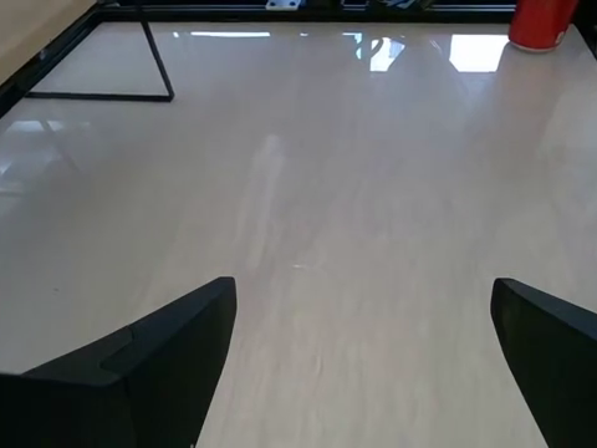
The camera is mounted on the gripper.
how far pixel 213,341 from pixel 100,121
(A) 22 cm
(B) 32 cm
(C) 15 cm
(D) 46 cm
(D) 46 cm

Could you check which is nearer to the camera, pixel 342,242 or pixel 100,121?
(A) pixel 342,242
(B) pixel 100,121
(A) pixel 342,242

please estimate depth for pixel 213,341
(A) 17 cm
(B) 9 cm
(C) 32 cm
(B) 9 cm

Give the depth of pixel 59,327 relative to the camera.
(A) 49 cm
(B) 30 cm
(B) 30 cm

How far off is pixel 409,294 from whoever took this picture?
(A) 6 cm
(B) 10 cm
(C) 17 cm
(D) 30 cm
(D) 30 cm

